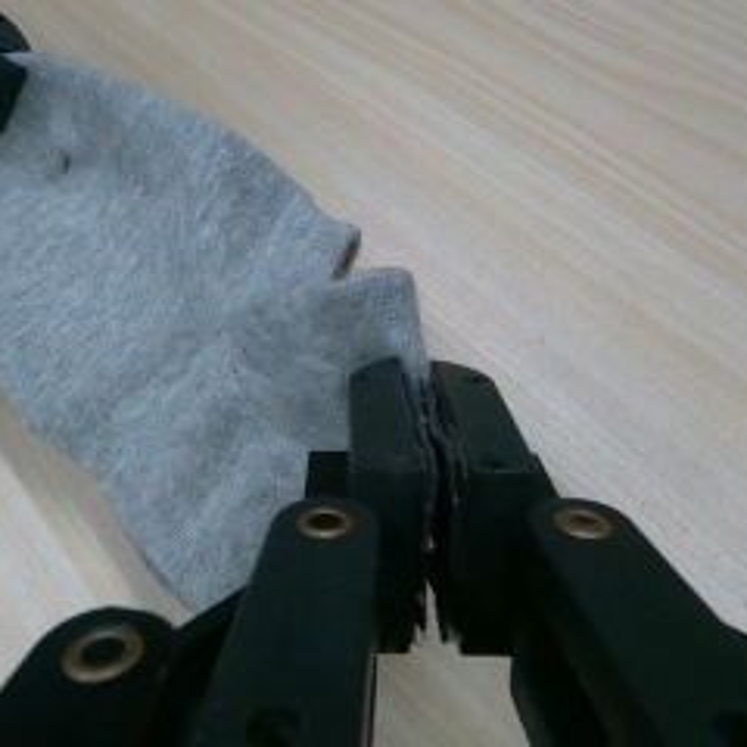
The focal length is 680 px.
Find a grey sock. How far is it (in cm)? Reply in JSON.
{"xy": [126, 256], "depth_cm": 15.9}
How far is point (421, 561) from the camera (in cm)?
7.7
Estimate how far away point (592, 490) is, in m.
0.153
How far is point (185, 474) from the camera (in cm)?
13.7
